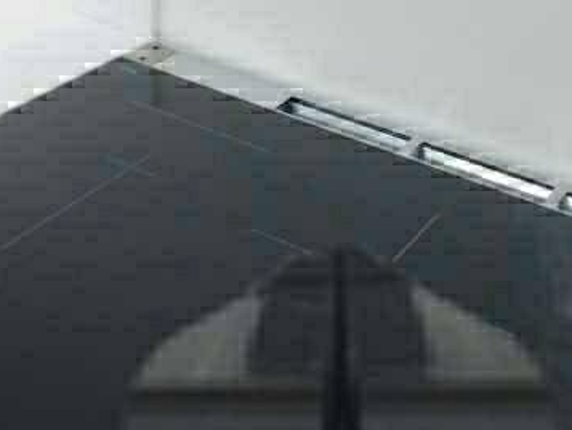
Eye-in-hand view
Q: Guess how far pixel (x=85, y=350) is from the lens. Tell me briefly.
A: Close to 683 millimeters.
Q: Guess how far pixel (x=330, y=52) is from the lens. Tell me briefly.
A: Close to 978 millimeters.
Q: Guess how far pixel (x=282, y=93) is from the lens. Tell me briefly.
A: Close to 1005 millimeters.
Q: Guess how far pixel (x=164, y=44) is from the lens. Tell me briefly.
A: Close to 1067 millimeters.
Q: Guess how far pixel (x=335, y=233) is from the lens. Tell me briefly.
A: Close to 821 millimeters.
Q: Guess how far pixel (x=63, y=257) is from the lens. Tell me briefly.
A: Close to 764 millimeters.
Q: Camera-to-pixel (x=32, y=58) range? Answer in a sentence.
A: Pixel (x=32, y=58) sits about 1028 millimeters away.
